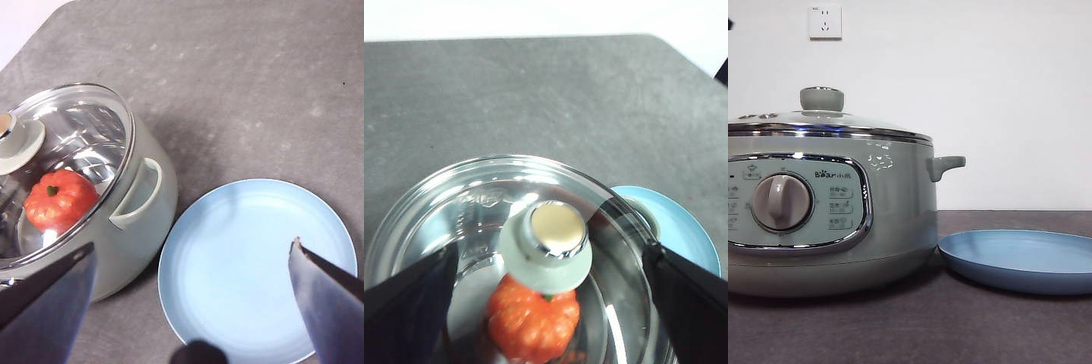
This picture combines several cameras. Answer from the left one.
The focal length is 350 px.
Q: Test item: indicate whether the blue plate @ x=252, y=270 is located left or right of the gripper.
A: right
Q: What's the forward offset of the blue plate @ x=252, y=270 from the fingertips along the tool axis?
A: roughly 19.4 centimetres
